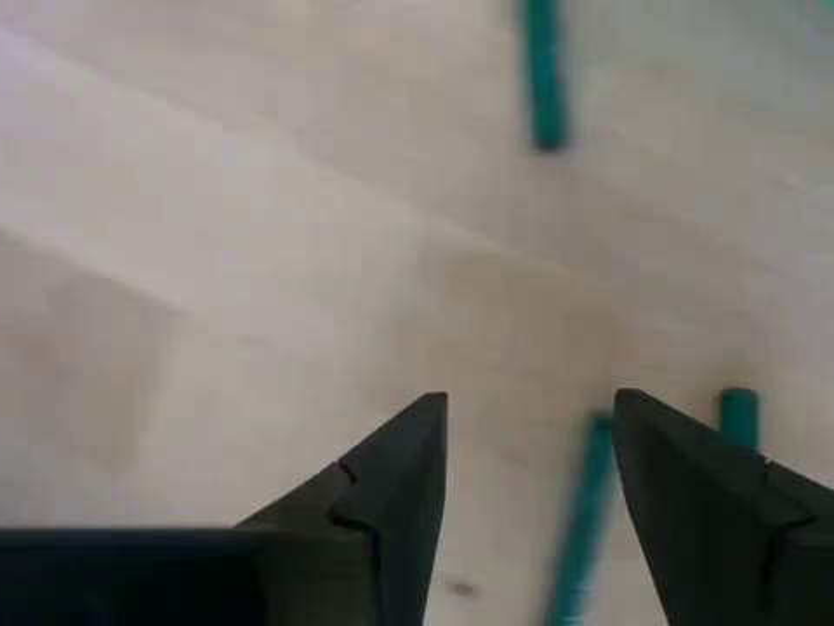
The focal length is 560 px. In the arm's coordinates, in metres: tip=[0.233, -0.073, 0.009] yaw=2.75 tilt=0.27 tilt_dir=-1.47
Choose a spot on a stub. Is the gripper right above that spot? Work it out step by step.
Stub: pixel (735, 418)
Going straight down, the gripper lands at: (531, 389)
Error right in the picture ≈ 0.043 m
Error up in the picture ≈ -0.005 m
Picture right, in the arm's axes = (cos(yaw), sin(yaw)) = (cos(2.75), sin(2.75)) = (-0.924, 0.382)
Picture up, in the arm's axes = (-sin(yaw), cos(yaw)) = (-0.382, -0.924)
Move = error right · picture right + error up · picture up = 0.043 · (-0.924, 0.382) + (-0.005) · (-0.382, -0.924) = (-0.038, 0.021) m
Target = tip + move = (0.233, -0.073) + (-0.038, 0.021) = (0.195, -0.052) m
Length of the move = √((-0.038)² + 0.021²) = 0.043 m
Lined up (within 0.02 m)? 0.043 ≥ 0.02, so no
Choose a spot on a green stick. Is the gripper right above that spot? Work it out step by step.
Green stick: pixel (577, 505)
Going straight down, the gripper lands at: (531, 389)
Error right in the picture ≈ 0.011 m
Error up in the picture ≈ -0.026 m
Picture right, in the arm's axes = (cos(yaw), sin(yaw)) = (cos(2.75), sin(2.75)) = (-0.924, 0.382)
Picture up, in the arm's axes = (-sin(yaw), cos(yaw)) = (-0.382, -0.924)
Move = error right · picture right + error up · picture up = 0.011 · (-0.924, 0.382) + (-0.026) · (-0.382, -0.924) = (0.000, 0.028) m
Target = tip + move = (0.233, -0.073) + (0.000, 0.028) = (0.233, -0.045) m
Length of the move = √(0.000² + 0.028²) = 0.028 m
Lined up (within 0.02 m)? 0.028 ≥ 0.02, so no
